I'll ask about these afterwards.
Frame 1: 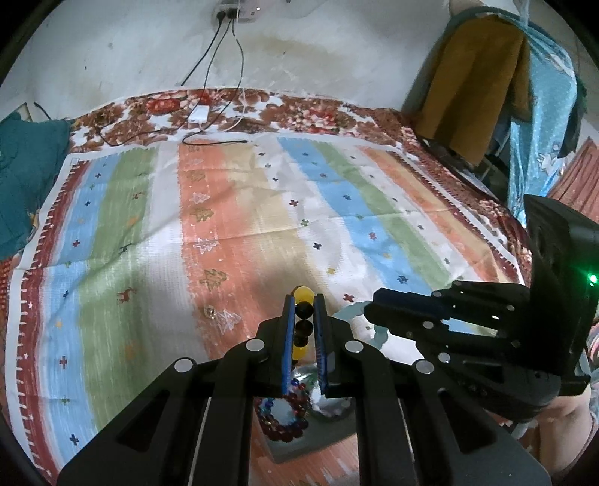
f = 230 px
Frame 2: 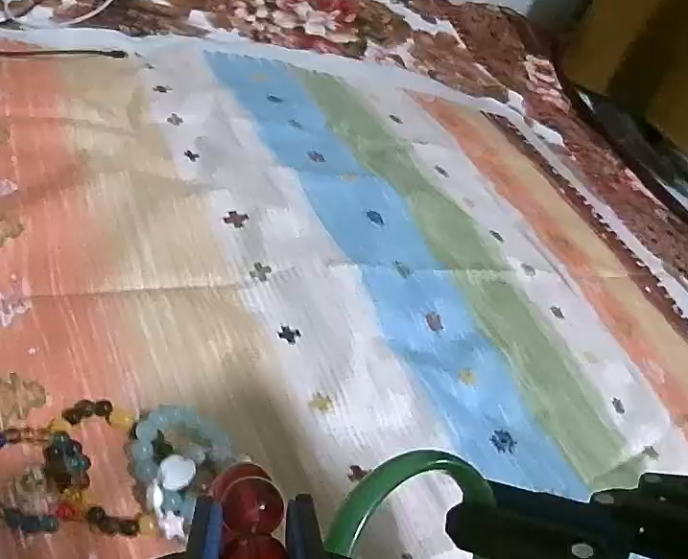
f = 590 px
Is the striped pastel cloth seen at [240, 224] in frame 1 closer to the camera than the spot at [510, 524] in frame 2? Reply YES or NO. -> NO
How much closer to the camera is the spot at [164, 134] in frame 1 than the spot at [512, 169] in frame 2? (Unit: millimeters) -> 294 mm
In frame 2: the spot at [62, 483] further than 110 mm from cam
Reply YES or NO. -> YES
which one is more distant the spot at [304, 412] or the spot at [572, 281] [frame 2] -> The spot at [572, 281]
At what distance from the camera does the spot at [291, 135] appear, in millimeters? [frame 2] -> 620 mm
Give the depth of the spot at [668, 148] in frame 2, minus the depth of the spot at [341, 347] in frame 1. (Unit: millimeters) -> 1135 mm
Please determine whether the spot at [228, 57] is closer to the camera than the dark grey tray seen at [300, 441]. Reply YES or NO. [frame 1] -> NO
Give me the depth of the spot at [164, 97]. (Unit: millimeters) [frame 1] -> 641 mm
